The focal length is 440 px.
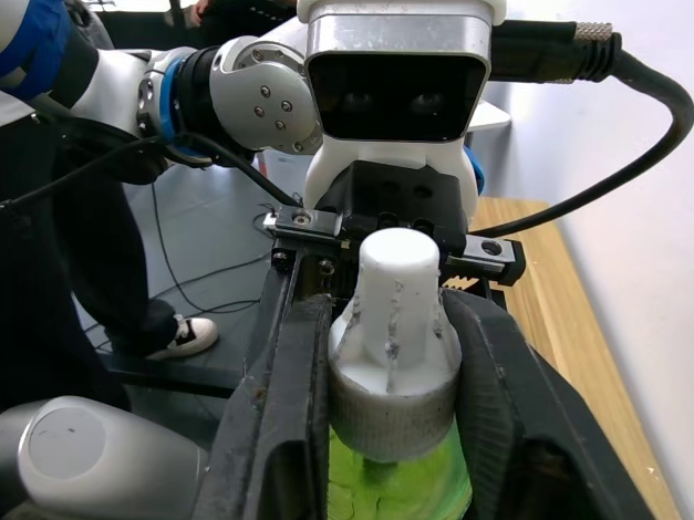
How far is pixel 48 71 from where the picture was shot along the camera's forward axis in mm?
231

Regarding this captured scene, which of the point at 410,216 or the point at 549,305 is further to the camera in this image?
the point at 549,305

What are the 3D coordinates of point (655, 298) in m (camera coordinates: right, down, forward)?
(0.272, 0.034, 0.376)

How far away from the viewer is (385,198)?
137mm

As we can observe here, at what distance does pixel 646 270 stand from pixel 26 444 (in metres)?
0.531

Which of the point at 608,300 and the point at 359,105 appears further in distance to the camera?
the point at 608,300

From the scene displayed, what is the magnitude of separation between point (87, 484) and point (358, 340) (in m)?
0.353

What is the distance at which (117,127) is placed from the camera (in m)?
0.263

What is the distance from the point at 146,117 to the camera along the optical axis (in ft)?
0.863

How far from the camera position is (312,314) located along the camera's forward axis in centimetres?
8.0

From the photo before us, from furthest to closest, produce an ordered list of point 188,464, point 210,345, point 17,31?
point 210,345 → point 188,464 → point 17,31

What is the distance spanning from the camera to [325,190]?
0.159 metres

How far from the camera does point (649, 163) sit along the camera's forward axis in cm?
14.8

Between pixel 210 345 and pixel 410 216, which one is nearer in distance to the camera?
pixel 410 216

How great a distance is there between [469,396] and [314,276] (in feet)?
0.214

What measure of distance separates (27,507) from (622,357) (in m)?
0.506

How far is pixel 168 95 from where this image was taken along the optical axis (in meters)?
0.253

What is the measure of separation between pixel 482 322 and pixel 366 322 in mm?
21

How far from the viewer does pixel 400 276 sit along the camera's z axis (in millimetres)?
73

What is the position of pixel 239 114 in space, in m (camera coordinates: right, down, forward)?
(-0.061, -0.083, 0.246)

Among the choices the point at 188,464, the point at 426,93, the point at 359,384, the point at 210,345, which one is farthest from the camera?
the point at 210,345

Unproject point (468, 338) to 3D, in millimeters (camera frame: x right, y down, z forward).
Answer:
(22, 14, 78)

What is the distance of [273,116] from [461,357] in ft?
0.651
